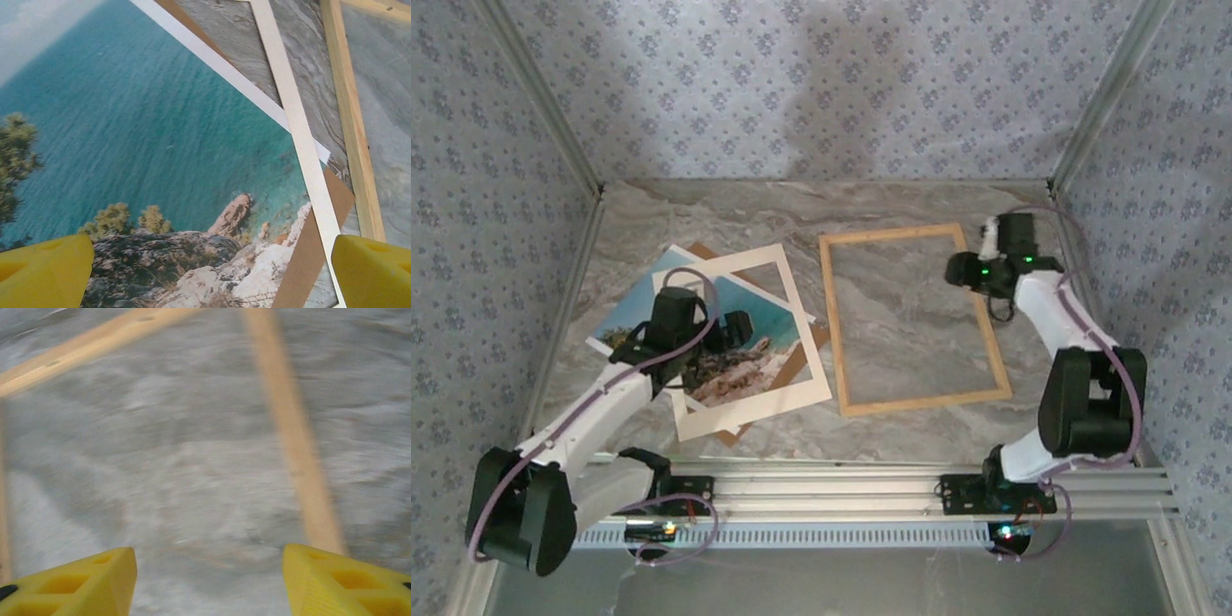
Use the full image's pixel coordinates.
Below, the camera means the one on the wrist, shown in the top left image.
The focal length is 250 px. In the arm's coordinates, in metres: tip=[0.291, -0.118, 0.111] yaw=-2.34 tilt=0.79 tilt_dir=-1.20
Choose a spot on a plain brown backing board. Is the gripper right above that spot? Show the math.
Plain brown backing board: pixel (308, 256)
Spot straight below the gripper: (160, 235)
Gap right in the picture ≈ 0.133 m
Gap up in the picture ≈ -0.021 m
Picture right, in the arm's axes = (cos(yaw), sin(yaw)) = (cos(-2.34), sin(-2.34)) = (-0.696, -0.718)
Picture up, in the arm's axes = (-sin(yaw), cos(yaw)) = (0.718, -0.696)
Move = gap right · picture right + gap up · picture up = 0.133 · (-0.696, -0.718) + (-0.021) · (0.718, -0.696) = (-0.108, -0.081) m
New position = tip + move = (0.291, -0.118) + (-0.108, -0.081) = (0.183, -0.199) m
Distance to move = √((-0.108)² + (-0.081)²) = 0.135 m
Lined up (within 0.02 m)? 0.135 ≥ 0.02, so no
